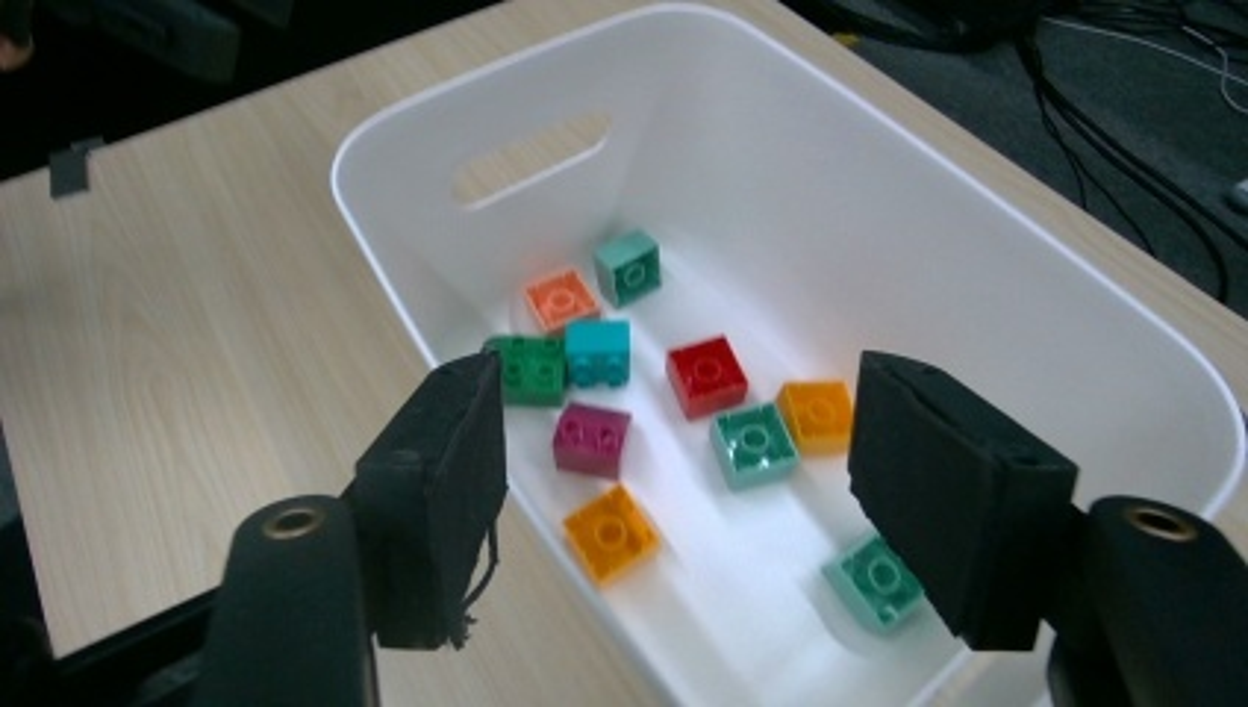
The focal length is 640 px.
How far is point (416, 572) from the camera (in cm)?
6.4
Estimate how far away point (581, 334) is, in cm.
32.3
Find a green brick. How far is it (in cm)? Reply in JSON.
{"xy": [531, 354], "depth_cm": 32.5}
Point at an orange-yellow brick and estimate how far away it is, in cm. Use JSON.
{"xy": [613, 537], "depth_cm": 27.8}
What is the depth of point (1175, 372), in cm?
18.5
